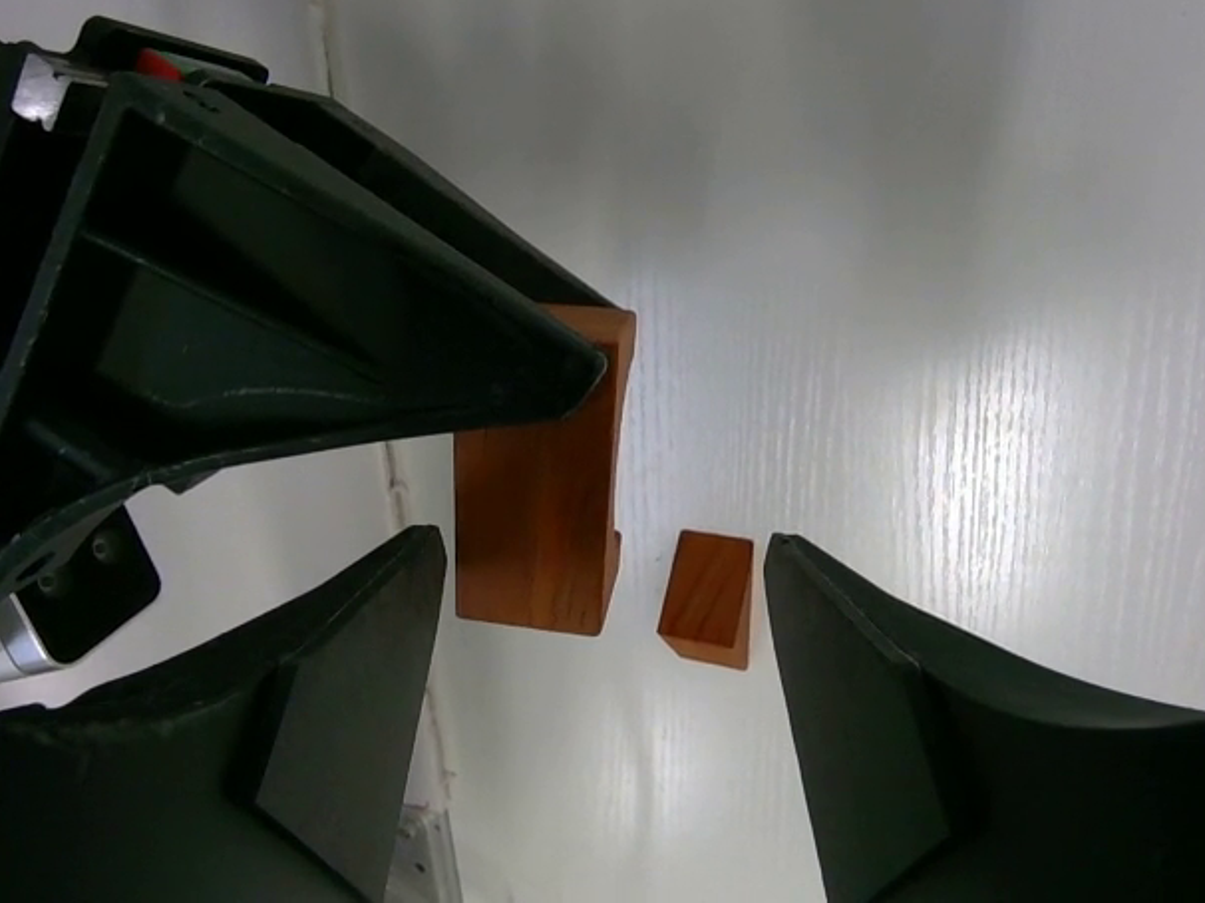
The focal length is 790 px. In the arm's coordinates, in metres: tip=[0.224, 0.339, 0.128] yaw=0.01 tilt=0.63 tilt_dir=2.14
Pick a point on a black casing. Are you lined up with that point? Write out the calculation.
Black casing: at (261, 287)
Going straight down, the gripper lands at: (598, 549)
Error right in the image ≈ -0.047 m
Error up in the image ≈ 0.050 m
Image right, in the arm's axes = (cos(yaw), sin(yaw)) = (cos(0.01), sin(0.01)) = (1.000, 0.010)
Image up, in the arm's axes = (-sin(yaw), cos(yaw)) = (-0.010, 1.000)
Move = error right × image right + error up × image up = -0.047 × (1.000, 0.010) + 0.050 × (-0.010, 1.000) = (-0.048, 0.050) m
Target = tip + move = (0.224, 0.339) + (-0.048, 0.050) = (0.176, 0.389) m
Length of the move = √((-0.048)² + 0.050²) = 0.069 m
Lined up (within 0.02 m)? 0.069 ≥ 0.02, so no
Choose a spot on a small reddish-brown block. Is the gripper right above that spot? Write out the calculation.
Small reddish-brown block: at (708, 597)
Going straight down, the gripper lands at: (598, 549)
Error right in the image ≈ -0.008 m (as if seen from straight overhead; perspective puts the point's pixel right of the landing spot)
Error up in the image ≈ -0.083 m
Image right, in the arm's axes = (cos(yaw), sin(yaw)) = (cos(0.01), sin(0.01)) = (1.000, 0.010)
Image up, in the arm's axes = (-sin(yaw), cos(yaw)) = (-0.010, 1.000)
Move = error right × image right + error up × image up = -0.008 × (1.000, 0.010) + (-0.083) × (-0.010, 1.000) = (-0.007, -0.083) m
Target = tip + move = (0.224, 0.339) + (-0.007, -0.083) = (0.217, 0.256) m
Length of the move = √((-0.007)² + (-0.083)²) = 0.083 m
Lined up (within 0.02 m)? 0.083 ≥ 0.02, so no
